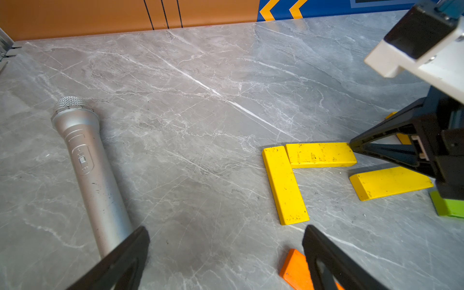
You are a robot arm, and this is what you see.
Could you estimate how far the orange block at <295, 274> is from the camera?
=> 6.3 in
Shift needed to aim at the microphone at <75, 119>, excluding any forward motion?
=> left 7.6 in; up 0.7 in
left shift needed to align gripper with the orange block at <295, 274>?
=> nope
Which one, up or down in the camera frame, makes the tool point straight at the orange block at <295, 274>?
=> down
